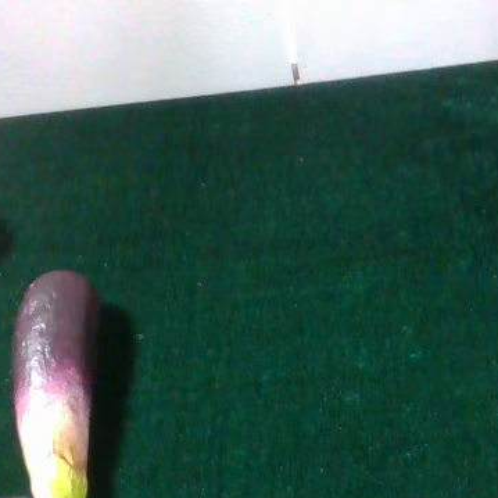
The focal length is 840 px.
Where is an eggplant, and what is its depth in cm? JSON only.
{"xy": [54, 402], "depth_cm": 44.2}
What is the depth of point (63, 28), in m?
0.636
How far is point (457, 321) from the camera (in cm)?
49.7
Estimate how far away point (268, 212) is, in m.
0.575
